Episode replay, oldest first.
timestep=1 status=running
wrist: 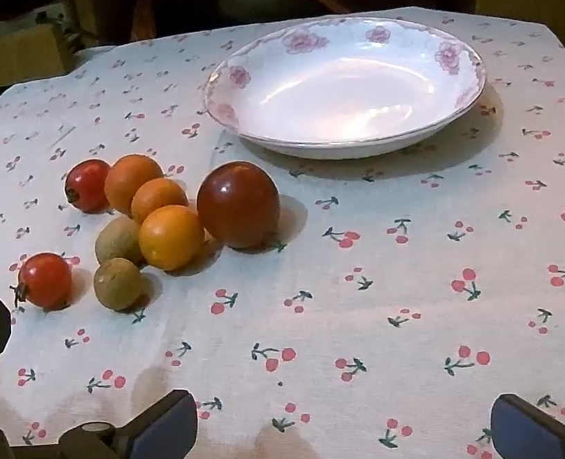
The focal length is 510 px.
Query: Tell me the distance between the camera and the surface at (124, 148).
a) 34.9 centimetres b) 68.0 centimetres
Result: a
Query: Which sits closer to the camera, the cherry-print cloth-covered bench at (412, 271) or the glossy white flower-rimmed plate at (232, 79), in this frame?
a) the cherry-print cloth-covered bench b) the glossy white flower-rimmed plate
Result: a
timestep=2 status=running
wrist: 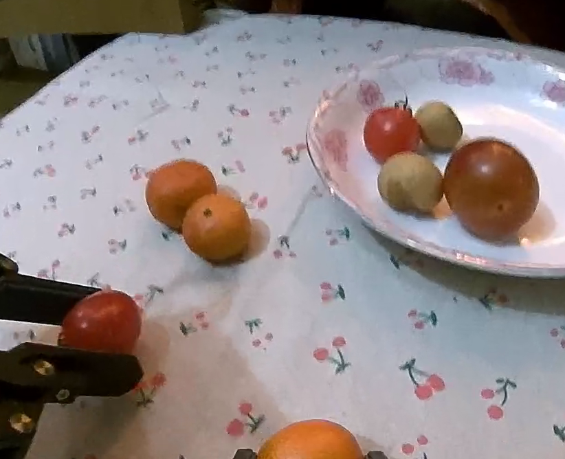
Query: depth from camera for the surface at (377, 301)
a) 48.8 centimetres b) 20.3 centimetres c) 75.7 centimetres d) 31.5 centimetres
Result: b
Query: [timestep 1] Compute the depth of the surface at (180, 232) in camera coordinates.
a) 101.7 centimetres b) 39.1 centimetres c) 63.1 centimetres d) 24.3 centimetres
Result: d
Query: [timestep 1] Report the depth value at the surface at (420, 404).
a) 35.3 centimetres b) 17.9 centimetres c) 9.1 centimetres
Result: b
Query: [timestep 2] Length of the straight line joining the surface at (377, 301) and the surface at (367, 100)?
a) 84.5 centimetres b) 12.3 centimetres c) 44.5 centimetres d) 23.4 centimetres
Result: b
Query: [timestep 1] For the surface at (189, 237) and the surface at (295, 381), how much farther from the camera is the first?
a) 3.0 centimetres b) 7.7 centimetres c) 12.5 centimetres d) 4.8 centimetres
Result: d
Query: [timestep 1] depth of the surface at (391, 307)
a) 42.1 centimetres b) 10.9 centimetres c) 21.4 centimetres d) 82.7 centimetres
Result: c
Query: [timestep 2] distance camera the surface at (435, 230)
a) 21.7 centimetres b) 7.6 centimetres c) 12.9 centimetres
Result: a
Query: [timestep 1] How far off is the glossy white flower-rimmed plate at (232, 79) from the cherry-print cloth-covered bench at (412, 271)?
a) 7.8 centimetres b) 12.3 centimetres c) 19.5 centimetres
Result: c
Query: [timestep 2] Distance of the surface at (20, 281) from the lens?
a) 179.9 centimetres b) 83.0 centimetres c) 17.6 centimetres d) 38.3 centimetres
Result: c
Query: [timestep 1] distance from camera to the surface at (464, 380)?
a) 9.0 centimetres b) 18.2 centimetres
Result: b
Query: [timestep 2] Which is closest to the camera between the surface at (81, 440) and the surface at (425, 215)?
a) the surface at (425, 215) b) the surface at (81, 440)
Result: b
